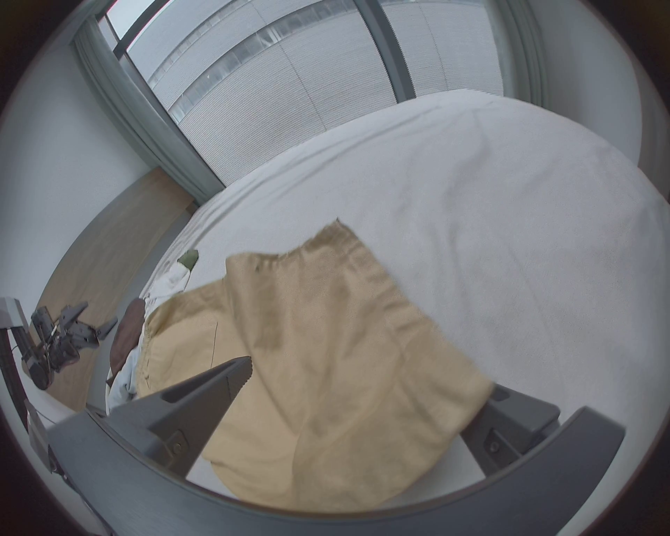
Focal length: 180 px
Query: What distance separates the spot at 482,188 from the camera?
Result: It's about 0.170m away.
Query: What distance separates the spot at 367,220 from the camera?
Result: It's about 0.223m away.
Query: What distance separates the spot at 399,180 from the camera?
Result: It's about 0.248m away.
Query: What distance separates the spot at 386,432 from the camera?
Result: It's about 0.087m away.
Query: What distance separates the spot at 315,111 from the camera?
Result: It's about 0.866m away.
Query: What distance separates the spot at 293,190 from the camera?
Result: It's about 0.402m away.
